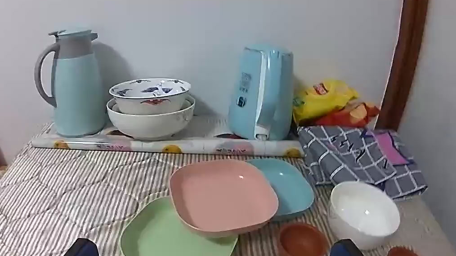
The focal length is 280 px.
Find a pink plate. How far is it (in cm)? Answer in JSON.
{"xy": [218, 197], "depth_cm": 40.5}
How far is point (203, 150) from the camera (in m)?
0.548
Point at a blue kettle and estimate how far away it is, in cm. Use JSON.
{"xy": [260, 106], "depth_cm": 53.7}
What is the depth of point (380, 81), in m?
0.695
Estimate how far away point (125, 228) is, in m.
0.351
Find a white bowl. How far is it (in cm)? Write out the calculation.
Pixel: (160, 126)
Endpoints: (111, 120), (192, 117)
Size in the image = √((192 − 111)² + (120 − 117)²) = 81 px
True size ≈ 16.6 cm
Depth = focal length × true size ÷ size in the image = 280 × 16.6 ÷ 81 = 57.4 cm
